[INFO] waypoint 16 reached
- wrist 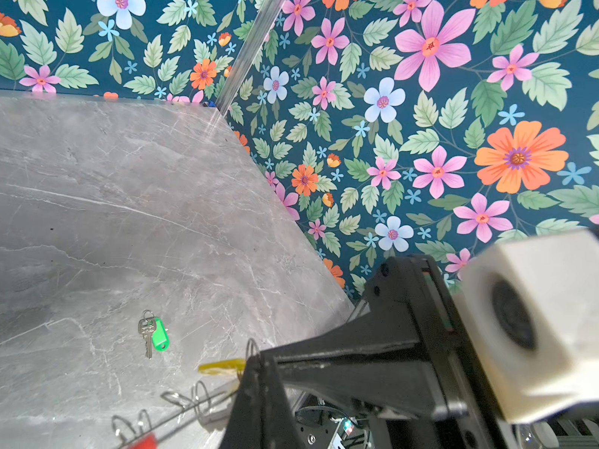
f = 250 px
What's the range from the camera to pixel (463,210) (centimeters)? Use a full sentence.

Along the camera's viewing axis, pixel (463,210) is 59.3 cm out.

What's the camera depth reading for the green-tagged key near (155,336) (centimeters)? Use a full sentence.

From the viewpoint of this photo, the green-tagged key near (155,336) is 35.0 cm away.

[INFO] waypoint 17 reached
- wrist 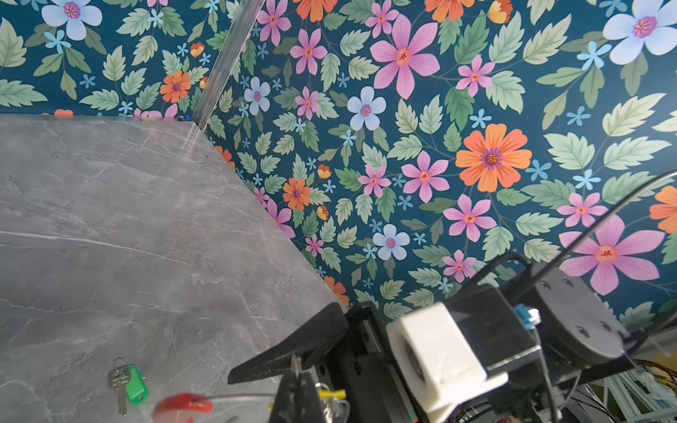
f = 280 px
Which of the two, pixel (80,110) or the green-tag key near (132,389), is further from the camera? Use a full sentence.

Measured from the camera, the farther of pixel (80,110) and the green-tag key near (132,389) is pixel (80,110).

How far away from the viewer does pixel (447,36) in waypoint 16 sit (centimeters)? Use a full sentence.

The camera depth at pixel (447,36) in waypoint 16 is 52.9 cm.

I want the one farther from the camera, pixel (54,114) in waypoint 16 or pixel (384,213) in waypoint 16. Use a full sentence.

Depth comparison of pixel (54,114) in waypoint 16 and pixel (384,213) in waypoint 16: the farther is pixel (384,213) in waypoint 16.

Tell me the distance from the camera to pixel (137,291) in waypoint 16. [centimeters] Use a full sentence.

Measured from the camera, pixel (137,291) in waypoint 16 is 36.4 cm away.

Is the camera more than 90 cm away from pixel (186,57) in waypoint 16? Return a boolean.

False

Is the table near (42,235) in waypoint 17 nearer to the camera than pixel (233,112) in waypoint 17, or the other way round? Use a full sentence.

Checking pixel (233,112) in waypoint 17 against the table near (42,235) in waypoint 17, the one with less depth is the table near (42,235) in waypoint 17.

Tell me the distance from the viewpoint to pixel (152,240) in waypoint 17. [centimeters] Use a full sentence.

Pixel (152,240) in waypoint 17 lies at roughly 46.5 cm from the camera.

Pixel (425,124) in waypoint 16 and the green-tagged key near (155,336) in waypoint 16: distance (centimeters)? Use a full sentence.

A string stretched from pixel (425,124) in waypoint 16 to the green-tagged key near (155,336) in waypoint 16 would measure 64.4 cm.

